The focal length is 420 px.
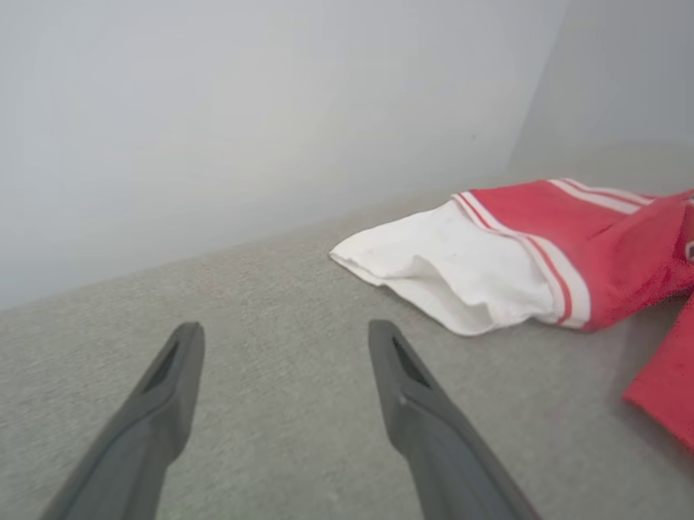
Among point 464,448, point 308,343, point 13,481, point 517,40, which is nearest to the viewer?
point 464,448

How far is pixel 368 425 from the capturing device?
0.659 ft

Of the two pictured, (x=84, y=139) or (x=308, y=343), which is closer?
(x=308, y=343)

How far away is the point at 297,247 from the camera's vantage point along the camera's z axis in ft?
1.017

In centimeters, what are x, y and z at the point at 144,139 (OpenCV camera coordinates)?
(-17.8, -10.7, 34.7)

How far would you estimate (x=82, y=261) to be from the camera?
37.5 cm

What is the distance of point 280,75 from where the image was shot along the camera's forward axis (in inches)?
15.16

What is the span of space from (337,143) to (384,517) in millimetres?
377

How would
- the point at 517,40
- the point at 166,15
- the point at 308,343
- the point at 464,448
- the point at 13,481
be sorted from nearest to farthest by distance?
the point at 464,448 < the point at 13,481 < the point at 308,343 < the point at 166,15 < the point at 517,40

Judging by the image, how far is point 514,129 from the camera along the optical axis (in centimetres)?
61.3

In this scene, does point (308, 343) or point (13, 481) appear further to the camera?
point (308, 343)

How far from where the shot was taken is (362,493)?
177 mm

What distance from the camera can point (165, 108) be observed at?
13.54 inches

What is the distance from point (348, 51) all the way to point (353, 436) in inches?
14.10

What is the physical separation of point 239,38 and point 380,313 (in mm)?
263

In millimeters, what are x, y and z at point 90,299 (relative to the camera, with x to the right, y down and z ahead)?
(-171, 26, 258)

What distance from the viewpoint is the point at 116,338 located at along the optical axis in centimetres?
23.3

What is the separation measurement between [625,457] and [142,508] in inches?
8.68

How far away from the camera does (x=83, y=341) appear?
0.229 meters

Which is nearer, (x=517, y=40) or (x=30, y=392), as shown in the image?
(x=30, y=392)

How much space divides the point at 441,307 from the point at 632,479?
0.386ft

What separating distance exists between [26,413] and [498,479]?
0.228 m

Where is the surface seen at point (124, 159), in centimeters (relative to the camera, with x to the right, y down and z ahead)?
(-19.6, -9.0, 34.7)
